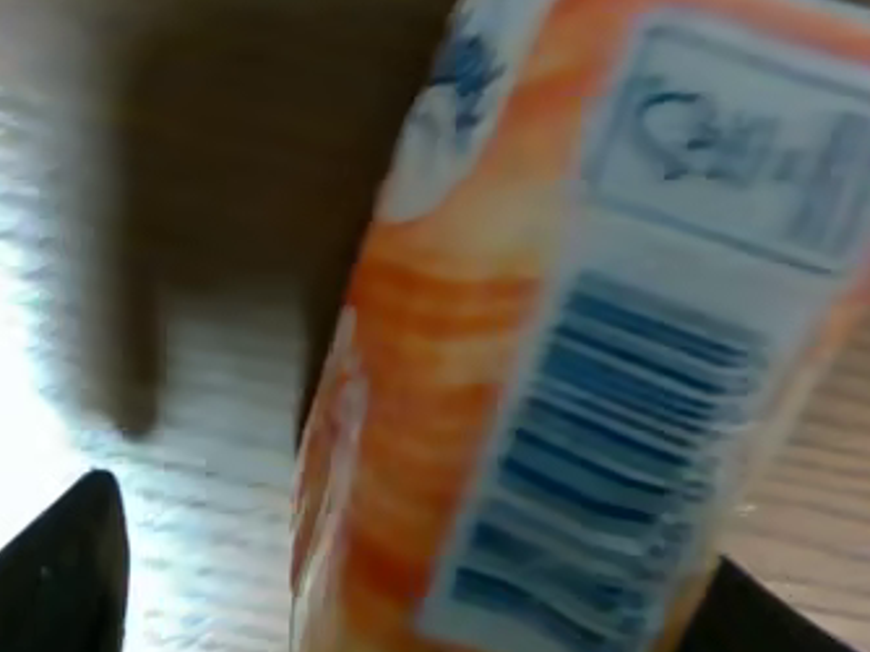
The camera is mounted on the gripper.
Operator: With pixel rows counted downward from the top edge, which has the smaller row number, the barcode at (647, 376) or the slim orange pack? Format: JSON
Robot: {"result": "the slim orange pack"}
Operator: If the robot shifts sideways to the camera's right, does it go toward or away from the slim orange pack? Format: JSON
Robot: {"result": "toward"}
